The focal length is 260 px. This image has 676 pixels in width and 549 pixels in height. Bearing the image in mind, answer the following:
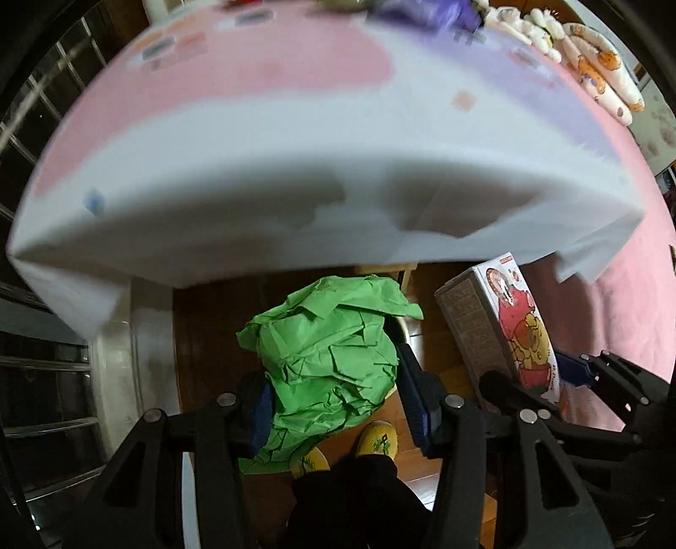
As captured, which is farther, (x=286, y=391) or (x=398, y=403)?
(x=398, y=403)

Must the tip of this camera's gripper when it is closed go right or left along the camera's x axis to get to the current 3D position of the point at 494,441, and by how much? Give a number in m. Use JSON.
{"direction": "right", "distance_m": 0.045}

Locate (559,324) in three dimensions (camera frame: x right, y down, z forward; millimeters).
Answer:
(429, 78, 361)

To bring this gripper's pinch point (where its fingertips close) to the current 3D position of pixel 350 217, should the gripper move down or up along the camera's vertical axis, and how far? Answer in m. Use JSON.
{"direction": "up", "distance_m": 0.071}

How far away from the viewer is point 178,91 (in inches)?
3.38

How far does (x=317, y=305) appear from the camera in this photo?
90mm

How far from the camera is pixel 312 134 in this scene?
0.083 metres

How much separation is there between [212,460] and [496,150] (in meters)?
0.151

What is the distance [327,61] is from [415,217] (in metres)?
0.099

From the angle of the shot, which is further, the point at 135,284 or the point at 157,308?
the point at 157,308

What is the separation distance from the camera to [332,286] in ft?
0.330

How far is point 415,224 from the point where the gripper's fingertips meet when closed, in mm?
88

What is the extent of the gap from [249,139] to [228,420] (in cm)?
9.5

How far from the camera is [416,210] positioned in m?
0.132

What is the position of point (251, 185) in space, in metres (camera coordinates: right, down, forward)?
(-0.035, -0.041, 0.098)

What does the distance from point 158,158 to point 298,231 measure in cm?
8.7

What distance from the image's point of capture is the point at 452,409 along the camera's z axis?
6.6 cm

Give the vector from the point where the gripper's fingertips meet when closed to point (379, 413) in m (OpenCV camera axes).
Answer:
(0.120, 0.328, 0.531)

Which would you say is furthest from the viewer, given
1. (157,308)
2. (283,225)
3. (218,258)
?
(157,308)

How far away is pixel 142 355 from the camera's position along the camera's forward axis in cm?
43.5

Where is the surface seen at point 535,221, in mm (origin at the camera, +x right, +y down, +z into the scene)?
(147, -47, 148)

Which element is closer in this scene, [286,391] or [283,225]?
[286,391]

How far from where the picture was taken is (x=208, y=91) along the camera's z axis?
0.085 m

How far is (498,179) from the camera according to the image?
0.103 m

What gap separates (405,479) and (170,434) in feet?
2.708

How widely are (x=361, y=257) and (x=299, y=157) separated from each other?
0.412 ft

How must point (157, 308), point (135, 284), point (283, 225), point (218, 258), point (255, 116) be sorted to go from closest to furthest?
point (255, 116) < point (283, 225) < point (218, 258) < point (135, 284) < point (157, 308)
